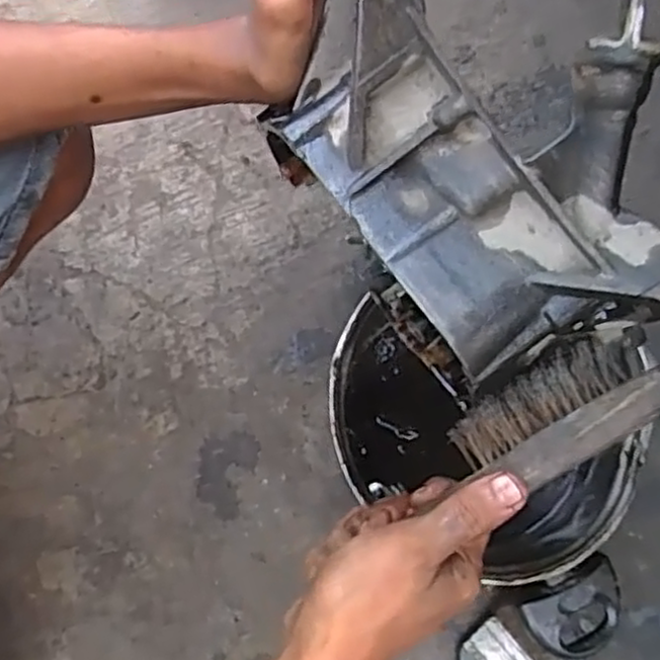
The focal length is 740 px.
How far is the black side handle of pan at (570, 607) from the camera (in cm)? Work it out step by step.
Edges: (528, 631), (616, 575)
Actual size ≈ 7.2 cm
Apparent size = √((616 − 528)² + (631 − 575)²) = 104 px
Depth = focal length × actual size / apparent size = 740 × 7.2 / 104 = 51.2 cm
